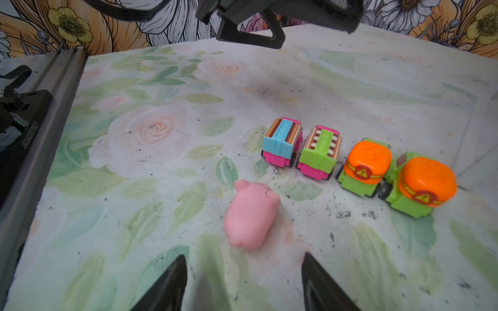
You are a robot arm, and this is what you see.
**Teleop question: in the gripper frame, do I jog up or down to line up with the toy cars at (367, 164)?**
Up.

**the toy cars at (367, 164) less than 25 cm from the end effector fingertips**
Yes.

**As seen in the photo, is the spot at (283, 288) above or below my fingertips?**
Below.

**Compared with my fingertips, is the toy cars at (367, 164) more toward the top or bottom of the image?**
Top.

